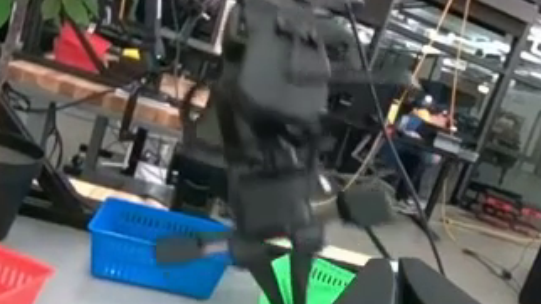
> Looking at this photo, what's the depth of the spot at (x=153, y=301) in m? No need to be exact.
I'd say 0.6 m.
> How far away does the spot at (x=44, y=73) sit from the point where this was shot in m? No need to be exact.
That's 2.2 m.
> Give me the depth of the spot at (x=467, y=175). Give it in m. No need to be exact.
4.3 m, roughly.
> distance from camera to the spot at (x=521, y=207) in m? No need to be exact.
Looks like 4.3 m.
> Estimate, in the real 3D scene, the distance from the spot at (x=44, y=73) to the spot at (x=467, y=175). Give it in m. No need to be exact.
Around 3.3 m, point to point.
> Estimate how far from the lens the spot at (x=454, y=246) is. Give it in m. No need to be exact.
Its depth is about 4.3 m.
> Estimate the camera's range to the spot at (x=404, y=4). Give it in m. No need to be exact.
Around 4.1 m.
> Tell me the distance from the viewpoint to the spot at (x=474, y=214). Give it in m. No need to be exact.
I'd estimate 4.3 m.
